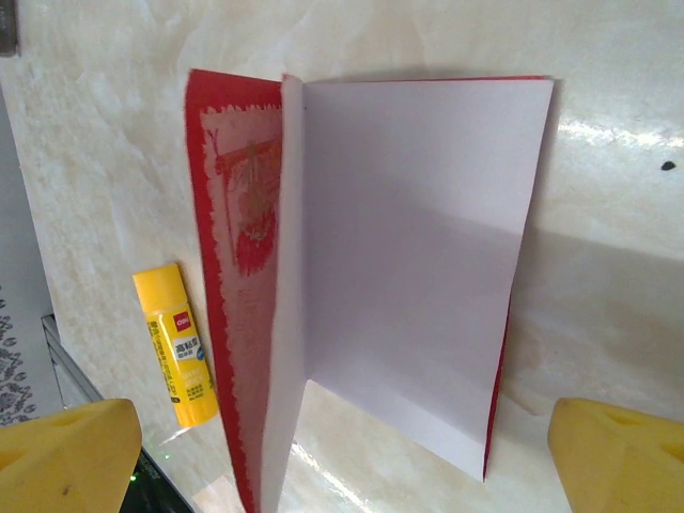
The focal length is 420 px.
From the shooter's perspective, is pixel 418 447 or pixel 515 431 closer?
pixel 515 431

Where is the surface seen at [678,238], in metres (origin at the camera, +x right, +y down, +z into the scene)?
(0.072, -0.005, 0.089)

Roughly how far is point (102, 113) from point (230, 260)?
247mm

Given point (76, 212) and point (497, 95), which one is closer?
point (497, 95)

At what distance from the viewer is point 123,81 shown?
0.24 meters

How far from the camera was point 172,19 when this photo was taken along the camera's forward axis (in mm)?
191

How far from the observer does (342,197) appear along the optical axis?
0.15 m

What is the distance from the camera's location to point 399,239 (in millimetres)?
139

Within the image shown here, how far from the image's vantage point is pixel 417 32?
4.56 inches

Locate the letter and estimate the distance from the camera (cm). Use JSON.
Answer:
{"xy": [417, 257], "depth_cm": 13.6}

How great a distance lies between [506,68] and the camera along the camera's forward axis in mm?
103

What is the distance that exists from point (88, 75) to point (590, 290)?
308mm

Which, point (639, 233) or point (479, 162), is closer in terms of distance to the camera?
point (639, 233)

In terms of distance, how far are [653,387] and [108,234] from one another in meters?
0.34

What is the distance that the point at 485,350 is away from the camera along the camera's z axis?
0.420 feet

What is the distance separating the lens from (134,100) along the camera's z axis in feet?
0.78

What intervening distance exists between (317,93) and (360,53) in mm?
22

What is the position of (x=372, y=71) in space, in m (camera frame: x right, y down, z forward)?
(0.009, -0.058, 0.129)
